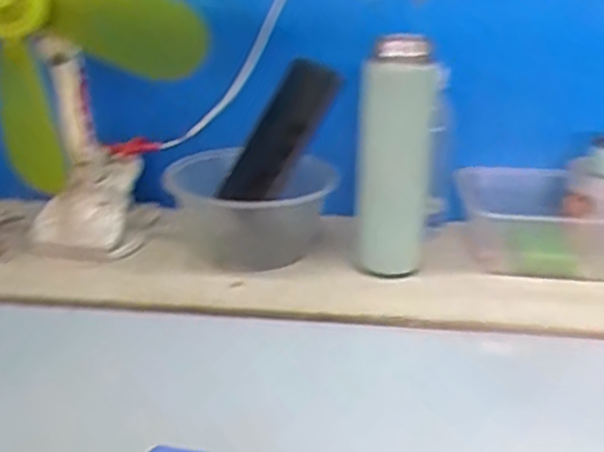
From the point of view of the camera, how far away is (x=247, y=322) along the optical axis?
545 millimetres

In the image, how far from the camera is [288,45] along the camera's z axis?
0.647 metres

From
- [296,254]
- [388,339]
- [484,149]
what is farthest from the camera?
[484,149]

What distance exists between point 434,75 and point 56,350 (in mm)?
406

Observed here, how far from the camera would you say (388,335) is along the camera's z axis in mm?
570

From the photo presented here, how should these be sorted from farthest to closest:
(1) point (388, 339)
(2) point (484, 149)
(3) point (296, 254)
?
1. (2) point (484, 149)
2. (3) point (296, 254)
3. (1) point (388, 339)

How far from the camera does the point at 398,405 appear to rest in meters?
0.596

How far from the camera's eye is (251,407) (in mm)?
576

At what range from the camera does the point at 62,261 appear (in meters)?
0.635

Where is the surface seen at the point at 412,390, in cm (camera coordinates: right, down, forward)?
(10.2, 15.2, 59.4)

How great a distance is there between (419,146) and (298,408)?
261mm

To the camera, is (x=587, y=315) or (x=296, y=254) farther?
(x=296, y=254)

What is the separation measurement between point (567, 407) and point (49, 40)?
1.886ft

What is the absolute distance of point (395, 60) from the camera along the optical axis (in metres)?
0.534

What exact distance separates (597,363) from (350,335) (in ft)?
0.791

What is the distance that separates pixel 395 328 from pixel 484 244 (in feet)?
0.517

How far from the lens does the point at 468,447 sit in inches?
24.43

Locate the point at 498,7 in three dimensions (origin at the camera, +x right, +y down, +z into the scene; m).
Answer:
(0.192, -0.213, 0.630)

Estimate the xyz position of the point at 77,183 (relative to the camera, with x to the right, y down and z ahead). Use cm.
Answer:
(-22.0, -4.2, 63.4)

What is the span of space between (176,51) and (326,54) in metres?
0.226

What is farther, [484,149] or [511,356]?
[484,149]

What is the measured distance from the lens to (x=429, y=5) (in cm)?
61.9

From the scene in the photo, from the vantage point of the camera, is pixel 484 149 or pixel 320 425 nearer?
pixel 320 425
